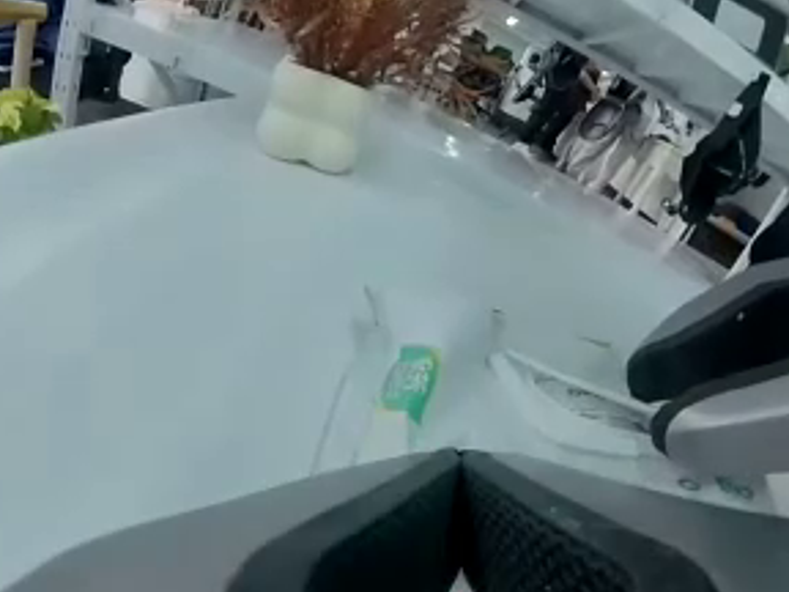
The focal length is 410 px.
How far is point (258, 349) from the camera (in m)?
0.154
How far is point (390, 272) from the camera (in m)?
0.253
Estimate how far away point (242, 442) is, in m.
0.117
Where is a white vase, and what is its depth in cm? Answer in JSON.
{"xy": [310, 121], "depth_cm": 32.0}
